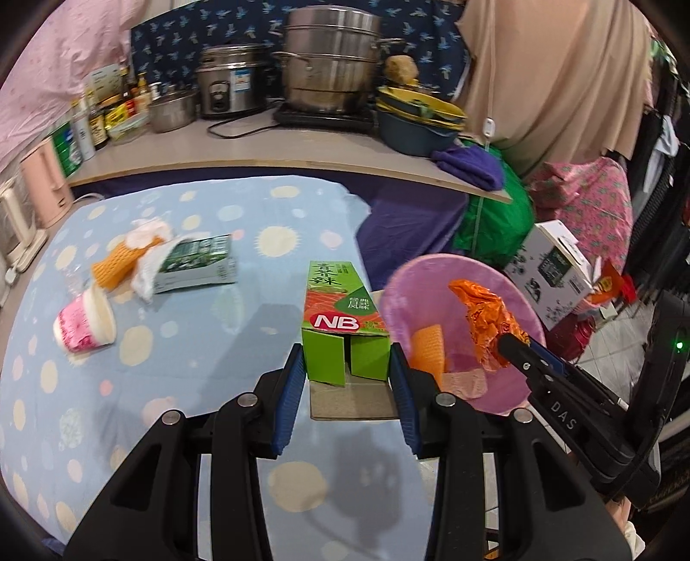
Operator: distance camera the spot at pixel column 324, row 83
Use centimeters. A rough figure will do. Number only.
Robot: 54
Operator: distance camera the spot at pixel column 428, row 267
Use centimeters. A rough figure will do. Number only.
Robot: 38
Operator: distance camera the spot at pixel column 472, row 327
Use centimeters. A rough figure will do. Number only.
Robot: 21
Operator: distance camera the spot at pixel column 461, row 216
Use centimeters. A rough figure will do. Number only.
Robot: 71
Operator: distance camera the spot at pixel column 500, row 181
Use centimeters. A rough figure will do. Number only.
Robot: 55
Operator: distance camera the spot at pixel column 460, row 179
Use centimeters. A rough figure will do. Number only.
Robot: 55
